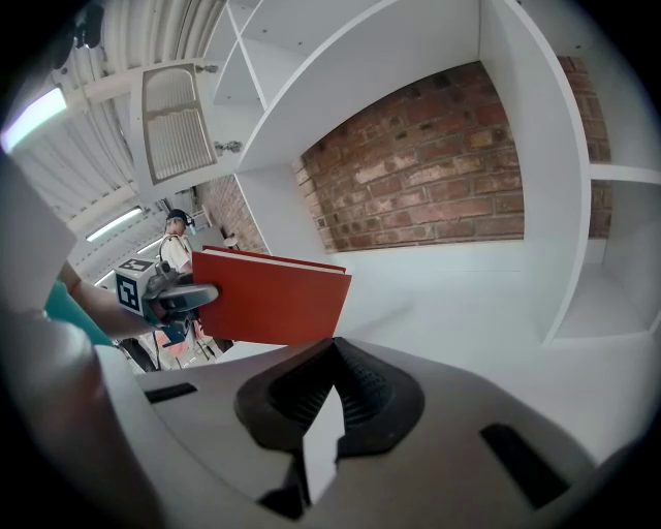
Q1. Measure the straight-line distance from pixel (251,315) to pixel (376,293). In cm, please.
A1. Roughly 42.2 cm.

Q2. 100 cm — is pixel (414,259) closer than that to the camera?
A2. Yes

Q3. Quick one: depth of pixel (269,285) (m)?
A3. 0.236 m, roughly.

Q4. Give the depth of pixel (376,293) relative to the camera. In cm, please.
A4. Somewhere near 54.4 cm.

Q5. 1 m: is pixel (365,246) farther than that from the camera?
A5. No

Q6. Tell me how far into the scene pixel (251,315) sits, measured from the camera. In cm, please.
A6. Pixel (251,315) sits about 24.1 cm away.

